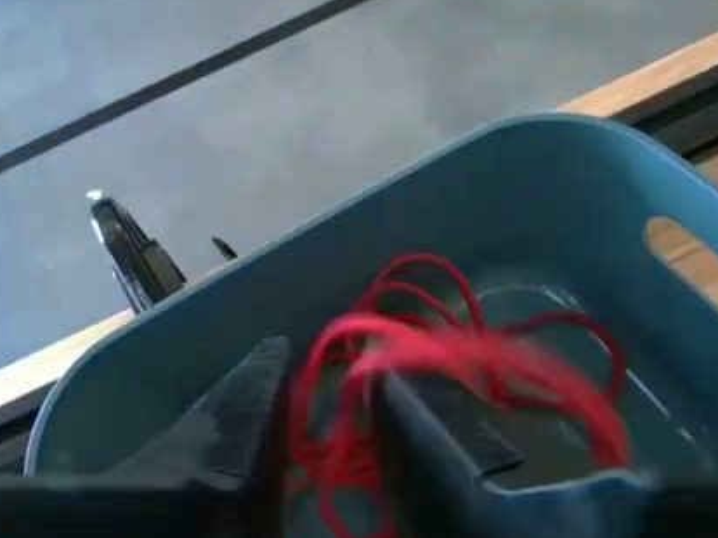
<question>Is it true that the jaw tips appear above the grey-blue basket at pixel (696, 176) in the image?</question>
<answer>no</answer>
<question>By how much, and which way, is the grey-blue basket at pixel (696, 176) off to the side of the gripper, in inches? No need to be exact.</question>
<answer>3 inches to the right</answer>
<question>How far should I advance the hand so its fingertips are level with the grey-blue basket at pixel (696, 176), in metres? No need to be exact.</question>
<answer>0.02 metres</answer>
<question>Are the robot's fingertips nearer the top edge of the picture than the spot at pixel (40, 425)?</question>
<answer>yes</answer>
